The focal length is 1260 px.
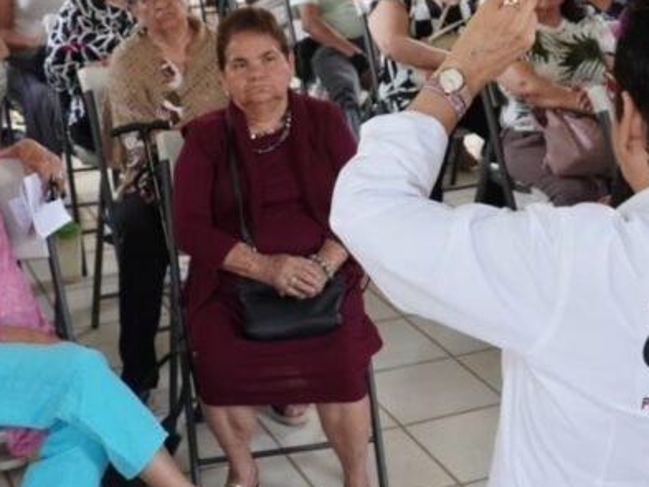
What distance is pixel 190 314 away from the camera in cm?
287

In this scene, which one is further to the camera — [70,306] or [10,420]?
[70,306]

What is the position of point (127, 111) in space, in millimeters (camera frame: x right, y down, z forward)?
(-557, -377, 3608)

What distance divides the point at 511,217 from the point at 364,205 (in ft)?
0.45

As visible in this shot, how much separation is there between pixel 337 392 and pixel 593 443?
165 centimetres

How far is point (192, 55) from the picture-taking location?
3.72 m

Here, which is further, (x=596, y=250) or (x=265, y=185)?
(x=265, y=185)

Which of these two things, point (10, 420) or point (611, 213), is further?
point (10, 420)

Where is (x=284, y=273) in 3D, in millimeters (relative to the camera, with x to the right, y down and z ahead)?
(-85, 64, 2765)

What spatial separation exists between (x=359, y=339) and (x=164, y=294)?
2.43 ft

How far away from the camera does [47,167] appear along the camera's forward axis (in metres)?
2.90

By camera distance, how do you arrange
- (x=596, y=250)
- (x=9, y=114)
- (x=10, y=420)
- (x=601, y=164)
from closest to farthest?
1. (x=596, y=250)
2. (x=10, y=420)
3. (x=601, y=164)
4. (x=9, y=114)

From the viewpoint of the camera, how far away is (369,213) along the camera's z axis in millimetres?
1184

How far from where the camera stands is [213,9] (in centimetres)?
879

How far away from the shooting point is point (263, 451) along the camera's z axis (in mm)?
3149

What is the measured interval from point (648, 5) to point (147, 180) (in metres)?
2.26

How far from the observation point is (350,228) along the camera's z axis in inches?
47.1

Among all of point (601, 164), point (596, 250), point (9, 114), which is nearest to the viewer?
point (596, 250)

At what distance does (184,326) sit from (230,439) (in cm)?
29

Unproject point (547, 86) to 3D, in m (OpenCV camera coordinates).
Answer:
(0.66, -0.47, 3.71)

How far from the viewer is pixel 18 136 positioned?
217 inches

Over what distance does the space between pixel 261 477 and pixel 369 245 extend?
202 cm

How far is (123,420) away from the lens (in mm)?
2519
